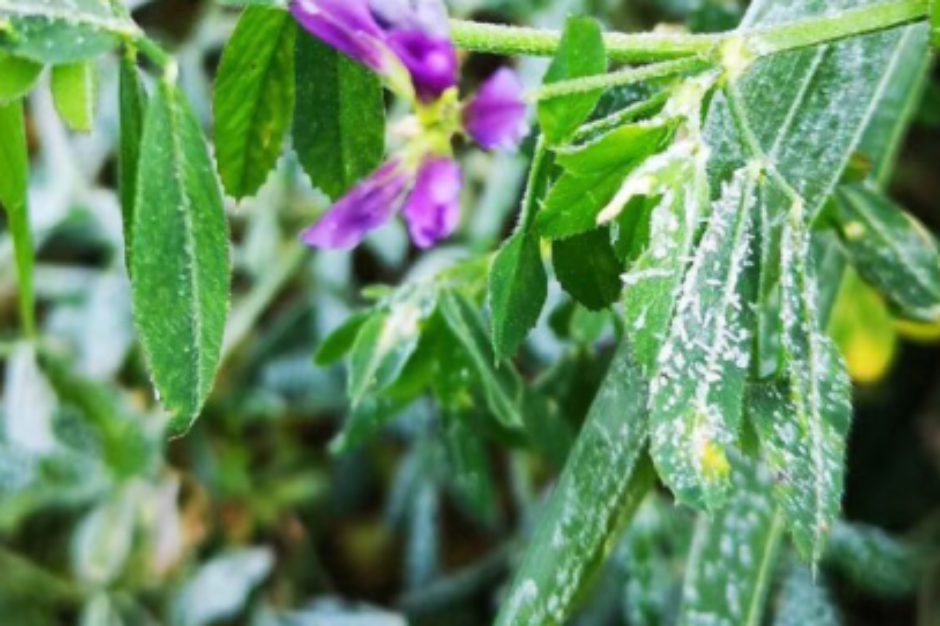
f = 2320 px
(1) Ignore everything else; how wide is the dark green leaf at [178, 257]? In millimetres, please. Roughly is fine. Leave out the unit.
Solution: 7
(2) What's the real length of the dark green leaf at [178, 257], longest dimension? In millimetres, please. Roughly is fine. Leave out the unit.
Solution: 24
(3) Of the dark green leaf at [178, 257] and the narrow grass blade at [724, 569], which is a longer way from the camera?
Solution: narrow grass blade
(4) How far back from the lens is the small violet blossom at [426, 98]? In millimetres, please. Roughly is fine. Leave out the unit.
Solution: 169
